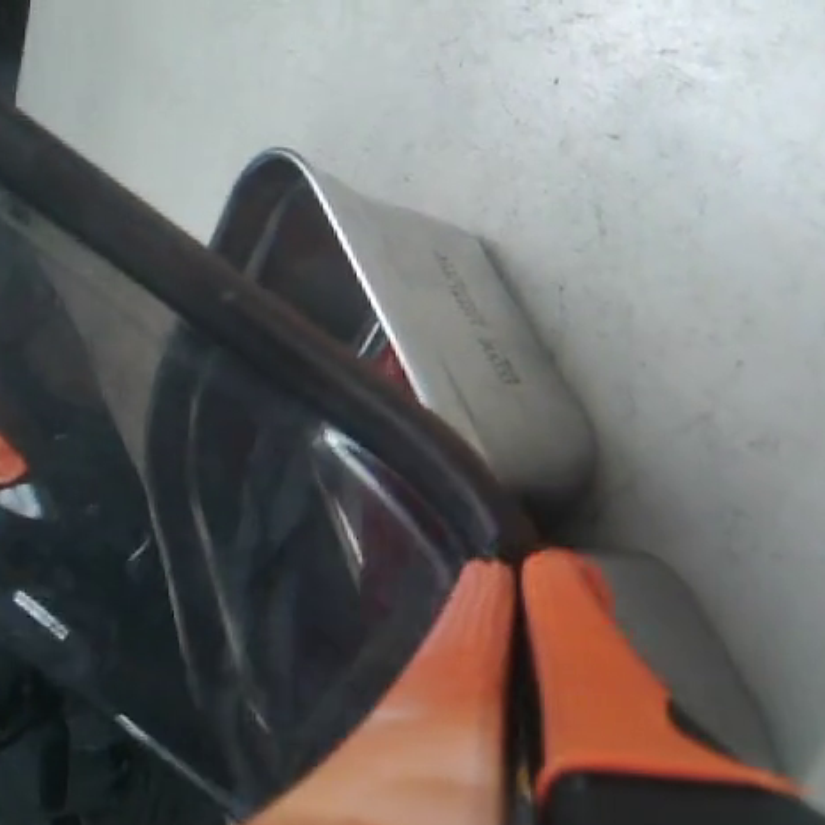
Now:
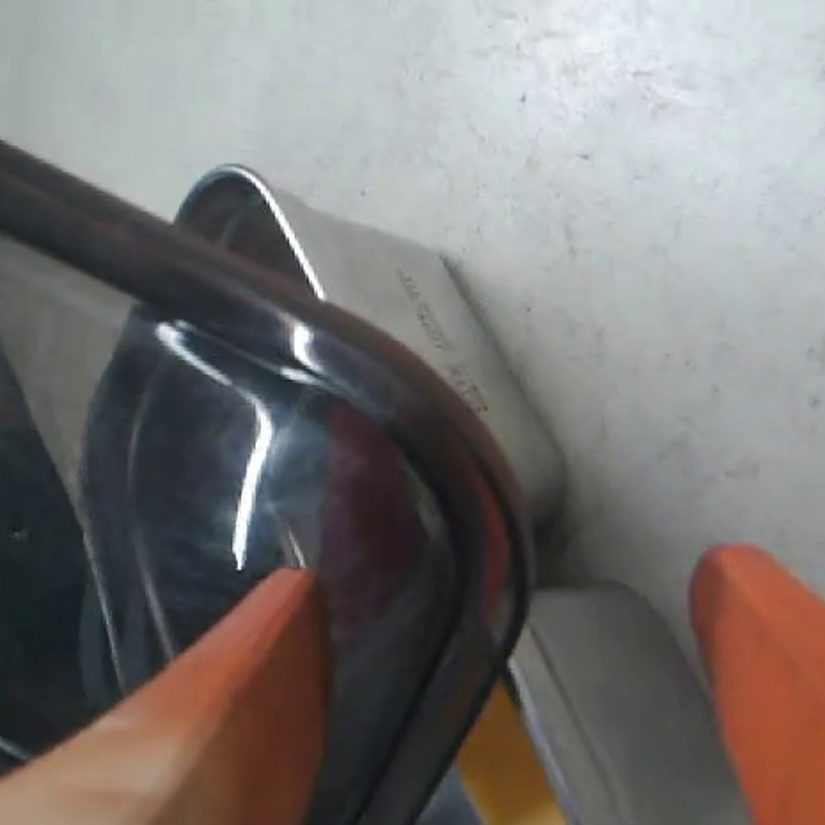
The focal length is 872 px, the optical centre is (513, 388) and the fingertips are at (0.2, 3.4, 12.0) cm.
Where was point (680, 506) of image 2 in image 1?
[705, 478]
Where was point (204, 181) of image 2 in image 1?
[254, 165]
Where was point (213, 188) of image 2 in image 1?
[262, 171]
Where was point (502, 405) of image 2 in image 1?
[535, 380]
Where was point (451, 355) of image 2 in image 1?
[485, 331]
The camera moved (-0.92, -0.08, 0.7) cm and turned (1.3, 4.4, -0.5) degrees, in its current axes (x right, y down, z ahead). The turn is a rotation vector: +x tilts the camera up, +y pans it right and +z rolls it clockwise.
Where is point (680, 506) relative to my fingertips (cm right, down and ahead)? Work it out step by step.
Match in image 1: (705, 478)
Lens distortion: small
Without the rotation = (705, 478) rotated by (-1.3, -4.4, 0.5) degrees = (635, 498)
Disparity in x = 635 - 680 = -45 px
Pixels from centre = 635 - 513 = 122 px
Depth = (focal length · move right - pixels from centre · move ahead) / disparity = (872 · (-0.92) - 122 · 0.7) / (-45) = (-802.24 - 85.4) / (-45) = -887.64 / (-45) = 19.7 cm
Right of the camera = (x - centre x) · depth / focal length = (680 - 513) · 19.7 / 872 = 3.8 cm
Down from the camera = (y - centre y) · depth / focal length = (506 - 388) · 19.7 / 872 = 2.7 cm
Offset = (right, down, depth) - fingertips = (3.8, 2.7, 19.7) - (0.2, 3.4, 12.0) = (3.6, -0.7, 7.7) cm
Between the fingers? no
